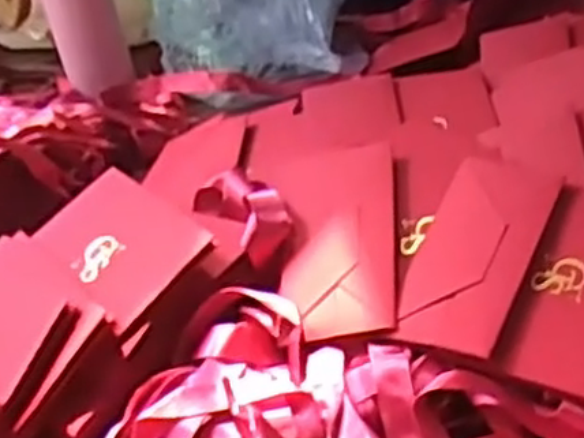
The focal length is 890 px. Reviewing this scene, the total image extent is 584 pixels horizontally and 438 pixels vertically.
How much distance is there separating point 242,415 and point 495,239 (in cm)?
17.9

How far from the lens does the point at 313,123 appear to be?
0.704m

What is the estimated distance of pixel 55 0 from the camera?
0.964 m

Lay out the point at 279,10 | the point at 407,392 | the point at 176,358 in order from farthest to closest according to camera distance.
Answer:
the point at 279,10 > the point at 176,358 > the point at 407,392

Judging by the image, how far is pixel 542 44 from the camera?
71.0 centimetres

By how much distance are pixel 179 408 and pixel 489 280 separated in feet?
0.612

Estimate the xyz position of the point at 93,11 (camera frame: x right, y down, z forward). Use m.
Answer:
(-0.191, -0.203, 0.973)

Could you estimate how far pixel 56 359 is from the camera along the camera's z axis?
0.504 meters

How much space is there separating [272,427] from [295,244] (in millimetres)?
136

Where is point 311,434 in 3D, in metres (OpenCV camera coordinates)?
(0.010, 0.115, 0.473)

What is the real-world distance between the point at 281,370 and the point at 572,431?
16.7 cm

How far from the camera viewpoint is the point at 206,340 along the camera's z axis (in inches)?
20.72

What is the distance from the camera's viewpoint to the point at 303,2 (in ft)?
3.279

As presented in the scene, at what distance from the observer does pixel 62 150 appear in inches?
31.94

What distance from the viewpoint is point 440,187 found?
1.864 feet

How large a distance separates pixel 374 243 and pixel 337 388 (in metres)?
0.099

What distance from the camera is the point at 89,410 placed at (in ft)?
1.648

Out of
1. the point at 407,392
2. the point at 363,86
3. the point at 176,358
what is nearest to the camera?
the point at 407,392

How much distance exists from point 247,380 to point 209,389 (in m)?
0.021

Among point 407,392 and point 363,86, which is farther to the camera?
point 363,86

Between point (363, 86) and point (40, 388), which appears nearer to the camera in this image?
point (40, 388)

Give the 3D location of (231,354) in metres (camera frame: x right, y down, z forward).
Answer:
(-0.034, 0.078, 0.520)
